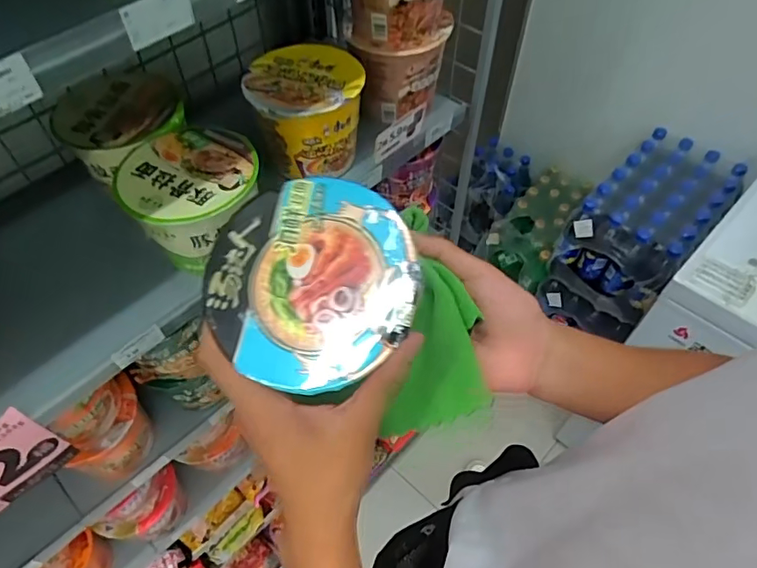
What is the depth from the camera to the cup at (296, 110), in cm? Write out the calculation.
Edge pixels: (303, 43), (303, 177)
Physical span across the view ≈ 16.2 cm
Span in pixels = 177 − 43 = 134 px
Focal length ≈ 510 px
Distance from the camera = focal length × physical span / span in pixels = 510 × 16.2 / 134 = 61.7 cm
